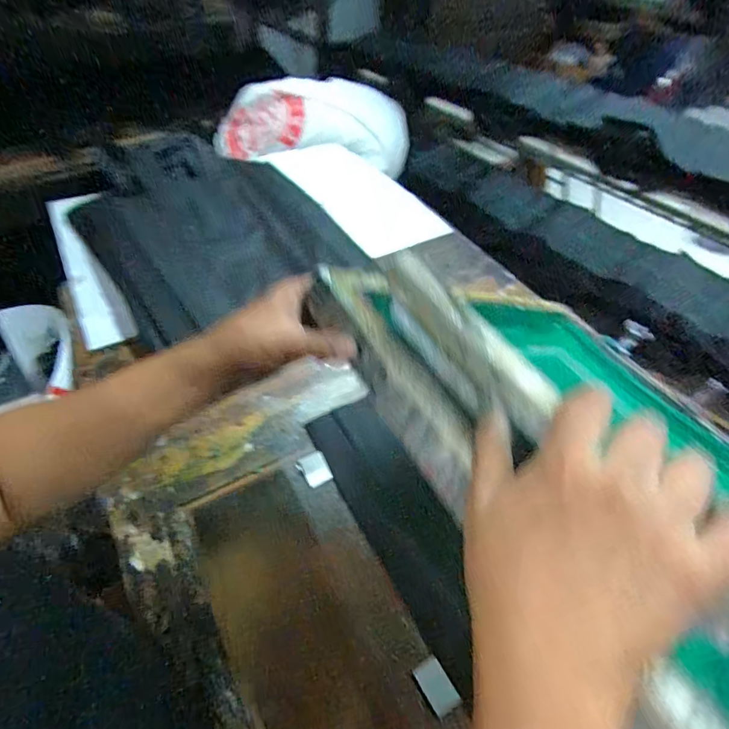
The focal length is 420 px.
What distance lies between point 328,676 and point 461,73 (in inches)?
51.84

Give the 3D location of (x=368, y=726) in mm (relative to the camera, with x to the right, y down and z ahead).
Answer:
(4, 335, 387)

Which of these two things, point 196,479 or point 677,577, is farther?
point 196,479

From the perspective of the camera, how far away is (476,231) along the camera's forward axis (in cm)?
158.7

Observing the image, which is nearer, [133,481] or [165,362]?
[165,362]

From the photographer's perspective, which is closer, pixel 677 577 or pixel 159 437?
pixel 677 577

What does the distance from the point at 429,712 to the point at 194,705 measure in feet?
0.707

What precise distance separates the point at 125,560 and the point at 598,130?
4.862ft

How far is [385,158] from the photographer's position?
50.40 inches

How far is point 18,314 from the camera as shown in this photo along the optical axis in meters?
0.678

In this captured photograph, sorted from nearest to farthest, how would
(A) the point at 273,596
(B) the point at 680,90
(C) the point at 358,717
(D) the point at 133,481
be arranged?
(C) the point at 358,717, (A) the point at 273,596, (D) the point at 133,481, (B) the point at 680,90

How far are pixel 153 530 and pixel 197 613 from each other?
10.6cm

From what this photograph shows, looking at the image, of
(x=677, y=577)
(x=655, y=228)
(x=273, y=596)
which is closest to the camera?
(x=677, y=577)

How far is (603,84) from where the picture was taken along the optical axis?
1.127 metres

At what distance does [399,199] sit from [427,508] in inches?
47.92

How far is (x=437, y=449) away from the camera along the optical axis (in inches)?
10.78

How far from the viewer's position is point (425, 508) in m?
0.492

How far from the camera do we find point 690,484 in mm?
185

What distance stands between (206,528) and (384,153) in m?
1.156

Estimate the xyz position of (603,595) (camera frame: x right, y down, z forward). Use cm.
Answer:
(9.7, 9.4, 17.0)

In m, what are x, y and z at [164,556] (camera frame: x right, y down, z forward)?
(-0.222, 0.213, 0.463)

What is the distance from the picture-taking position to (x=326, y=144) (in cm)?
122.2

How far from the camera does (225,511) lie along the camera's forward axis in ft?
1.658
